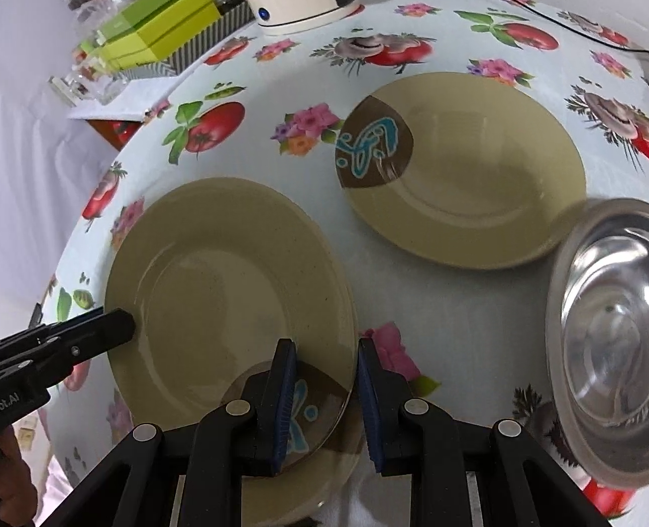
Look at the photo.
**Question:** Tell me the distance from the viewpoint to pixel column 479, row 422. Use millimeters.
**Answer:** 114 millimeters

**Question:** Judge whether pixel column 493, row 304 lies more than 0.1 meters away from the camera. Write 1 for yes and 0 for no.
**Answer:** 1

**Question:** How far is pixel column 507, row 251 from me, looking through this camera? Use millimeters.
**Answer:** 125 millimeters

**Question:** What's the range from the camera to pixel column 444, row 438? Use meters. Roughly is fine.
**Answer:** 0.06 meters

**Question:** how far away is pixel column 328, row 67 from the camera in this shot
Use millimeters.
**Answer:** 248 millimeters

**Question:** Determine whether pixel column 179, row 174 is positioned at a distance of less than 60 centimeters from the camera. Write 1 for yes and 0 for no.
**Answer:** 1

